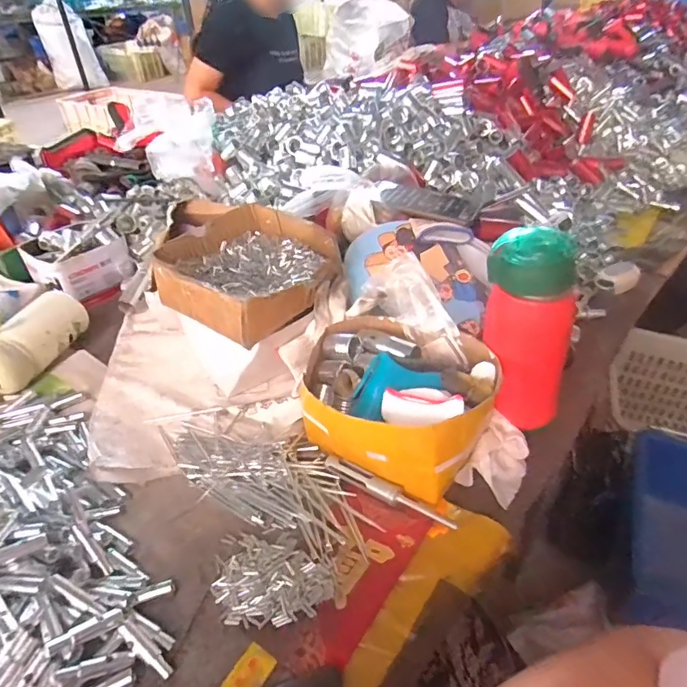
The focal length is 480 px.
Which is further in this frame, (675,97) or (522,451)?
(675,97)

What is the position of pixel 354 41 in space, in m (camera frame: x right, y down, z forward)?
(0.048, -1.352, 2.167)

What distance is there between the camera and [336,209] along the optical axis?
68.2 centimetres

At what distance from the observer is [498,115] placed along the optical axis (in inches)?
37.12

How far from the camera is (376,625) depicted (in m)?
0.362

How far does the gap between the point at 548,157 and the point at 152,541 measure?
966 mm

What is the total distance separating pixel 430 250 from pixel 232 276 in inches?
10.10

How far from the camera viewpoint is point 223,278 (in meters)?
0.577

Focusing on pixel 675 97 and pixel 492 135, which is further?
pixel 675 97

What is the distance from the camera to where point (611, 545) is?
2.759 feet

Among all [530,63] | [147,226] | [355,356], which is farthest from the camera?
[530,63]

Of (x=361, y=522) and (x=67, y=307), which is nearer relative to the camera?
(x=361, y=522)

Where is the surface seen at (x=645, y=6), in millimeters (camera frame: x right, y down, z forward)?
(1317, -1468, 2081)

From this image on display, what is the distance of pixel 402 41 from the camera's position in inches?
88.67

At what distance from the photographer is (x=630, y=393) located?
1.214 metres

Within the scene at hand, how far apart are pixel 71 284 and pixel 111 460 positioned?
334 millimetres

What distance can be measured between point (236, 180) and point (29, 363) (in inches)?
17.69

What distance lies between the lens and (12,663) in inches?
13.07

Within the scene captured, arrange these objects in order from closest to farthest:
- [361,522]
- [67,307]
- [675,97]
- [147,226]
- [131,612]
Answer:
[131,612]
[361,522]
[67,307]
[147,226]
[675,97]

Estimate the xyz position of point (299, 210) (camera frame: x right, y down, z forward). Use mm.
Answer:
(-63, -191, 692)

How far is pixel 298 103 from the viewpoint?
896mm

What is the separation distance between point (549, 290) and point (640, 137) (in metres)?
0.914

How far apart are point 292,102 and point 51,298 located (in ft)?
1.837
